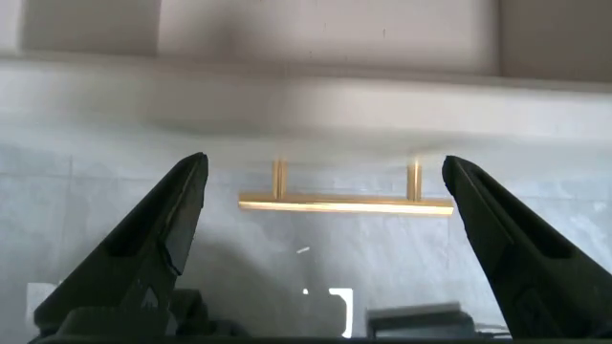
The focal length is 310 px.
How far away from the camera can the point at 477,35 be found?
0.30m

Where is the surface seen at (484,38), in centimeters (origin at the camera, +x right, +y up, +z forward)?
(17.7, 12.8, 30.3)

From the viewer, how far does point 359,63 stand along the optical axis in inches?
11.73

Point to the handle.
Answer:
(345, 203)

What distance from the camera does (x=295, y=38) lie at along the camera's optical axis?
0.962ft

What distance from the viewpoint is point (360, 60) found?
0.30m

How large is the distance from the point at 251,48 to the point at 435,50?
0.18m

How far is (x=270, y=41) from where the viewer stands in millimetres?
292

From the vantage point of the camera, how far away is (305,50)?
0.29 meters

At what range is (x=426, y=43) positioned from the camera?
30.0 centimetres

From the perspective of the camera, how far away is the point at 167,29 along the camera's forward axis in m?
0.29

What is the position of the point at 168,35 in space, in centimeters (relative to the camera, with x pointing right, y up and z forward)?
(-12.6, 12.4, 28.9)

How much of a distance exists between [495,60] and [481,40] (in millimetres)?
24
